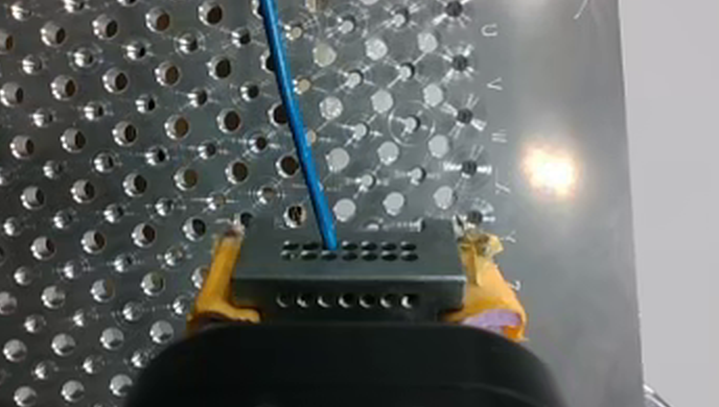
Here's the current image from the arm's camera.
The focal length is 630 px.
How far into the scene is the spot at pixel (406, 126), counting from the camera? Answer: 25.9 centimeters or so.
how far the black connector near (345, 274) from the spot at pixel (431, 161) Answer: My estimate is 15.5 centimeters.
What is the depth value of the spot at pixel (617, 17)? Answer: About 25.9 centimeters from the camera.
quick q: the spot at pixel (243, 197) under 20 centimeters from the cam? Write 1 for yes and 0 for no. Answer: 0
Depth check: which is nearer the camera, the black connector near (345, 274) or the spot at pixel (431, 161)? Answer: Pretty sure it's the black connector near (345, 274).
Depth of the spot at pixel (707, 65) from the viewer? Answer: Maybe 26.8 centimeters.
